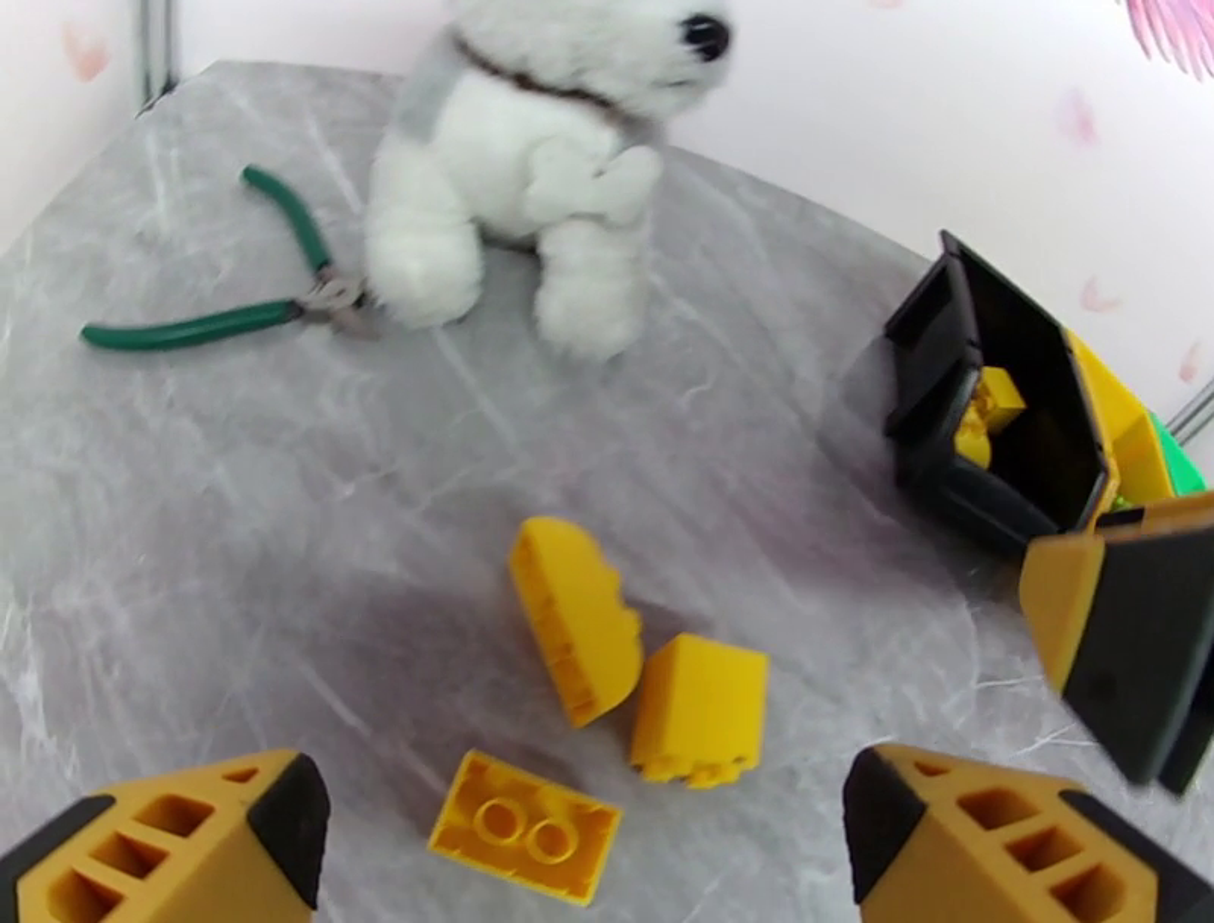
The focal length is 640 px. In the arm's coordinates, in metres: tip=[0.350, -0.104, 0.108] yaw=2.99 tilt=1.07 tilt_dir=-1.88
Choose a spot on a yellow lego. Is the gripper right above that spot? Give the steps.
Yellow lego: at (512, 825)
Spot straight below the gripper: (509, 808)
Gap right in the picture ≈ 0.002 m
Gap up in the picture ≈ -0.005 m
Picture right, in the arm's axes = (cos(yaw), sin(yaw)) = (cos(2.99), sin(2.99)) = (-0.989, 0.151)
Picture up, in the arm's axes = (-sin(yaw), cos(yaw)) = (-0.151, -0.989)
Move = gap right · picture right + gap up · picture up = 0.002 · (-0.989, 0.151) + (-0.005) · (-0.151, -0.989) = (-0.001, 0.005) m
New position = tip + move = (0.350, -0.104) + (-0.001, 0.005) = (0.349, -0.099) m
Distance to move = √((-0.001)² + 0.005²) = 0.005 m
Lined up (within 0.02 m)? 0.005 < 0.02, so yes
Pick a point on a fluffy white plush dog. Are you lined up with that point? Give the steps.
Fluffy white plush dog: at (521, 138)
Spot straight below the gripper: (509, 808)
Gap right in the picture ≈ -0.024 m
Gap up in the picture ≈ 0.203 m
Picture right, in the arm's axes = (cos(yaw), sin(yaw)) = (cos(2.99), sin(2.99)) = (-0.989, 0.151)
Picture up, in the arm's axes = (-sin(yaw), cos(yaw)) = (-0.151, -0.989)
Move = gap right · picture right + gap up · picture up = -0.024 · (-0.989, 0.151) + 0.203 · (-0.151, -0.989) = (-0.007, -0.204) m
New position = tip + move = (0.350, -0.104) + (-0.007, -0.204) = (0.343, -0.308) m
Distance to move = √((-0.007)² + (-0.204)²) = 0.204 m
Lined up (within 0.02 m)? 0.204 ≥ 0.02, so no
